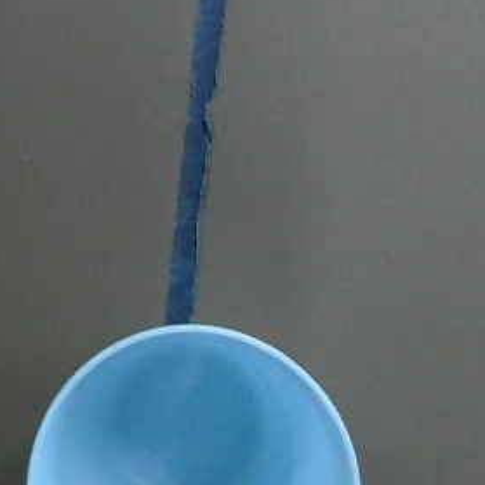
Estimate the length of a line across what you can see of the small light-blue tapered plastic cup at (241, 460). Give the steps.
Real span ~ 7.7 cm
Endpoints: (30, 460), (355, 460)
Span in the image = 355 - 30 = 325 px
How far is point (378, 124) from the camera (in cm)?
27.6
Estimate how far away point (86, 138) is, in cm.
28.1
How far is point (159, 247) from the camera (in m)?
0.28
